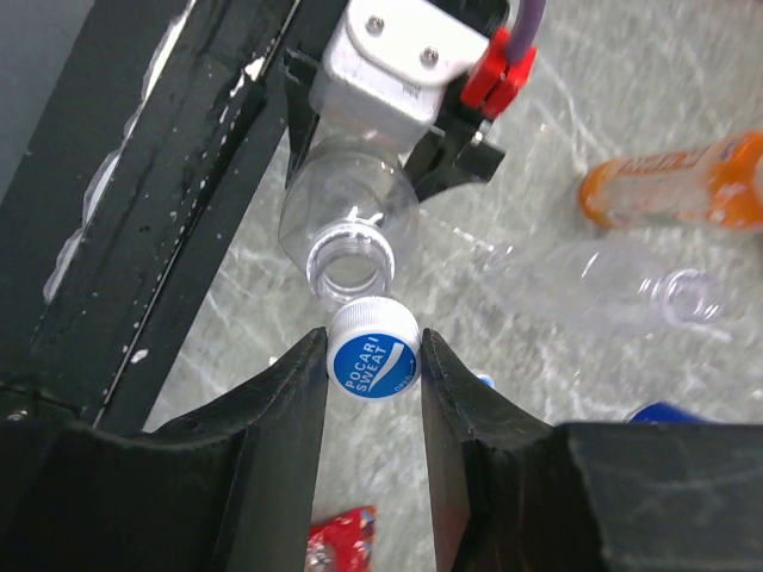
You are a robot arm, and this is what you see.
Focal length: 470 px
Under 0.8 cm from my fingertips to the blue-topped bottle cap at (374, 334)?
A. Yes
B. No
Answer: B. No
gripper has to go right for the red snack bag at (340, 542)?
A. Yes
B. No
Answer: B. No
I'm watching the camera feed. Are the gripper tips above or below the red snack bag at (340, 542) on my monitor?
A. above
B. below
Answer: A. above
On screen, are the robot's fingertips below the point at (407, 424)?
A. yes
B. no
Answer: B. no
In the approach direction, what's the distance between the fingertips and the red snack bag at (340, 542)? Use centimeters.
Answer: 0.6 cm
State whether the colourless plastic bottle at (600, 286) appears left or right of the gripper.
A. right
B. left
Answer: A. right
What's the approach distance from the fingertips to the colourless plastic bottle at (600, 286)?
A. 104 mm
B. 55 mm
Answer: A. 104 mm
